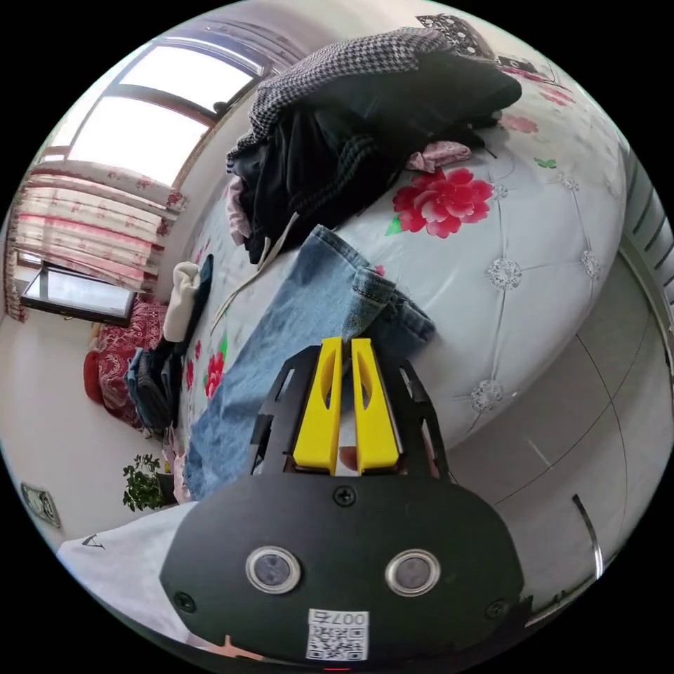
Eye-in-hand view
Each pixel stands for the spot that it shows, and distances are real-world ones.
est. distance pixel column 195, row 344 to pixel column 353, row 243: 69.8 centimeters.
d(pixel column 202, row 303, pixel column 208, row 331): 15.5 centimeters.
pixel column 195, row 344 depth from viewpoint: 63.1 centimeters.
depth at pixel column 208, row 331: 53.9 centimeters.
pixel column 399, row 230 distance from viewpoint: 20.3 centimeters.
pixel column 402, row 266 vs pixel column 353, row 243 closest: Pixel column 402, row 266.
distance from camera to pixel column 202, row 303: 60.9 centimeters.
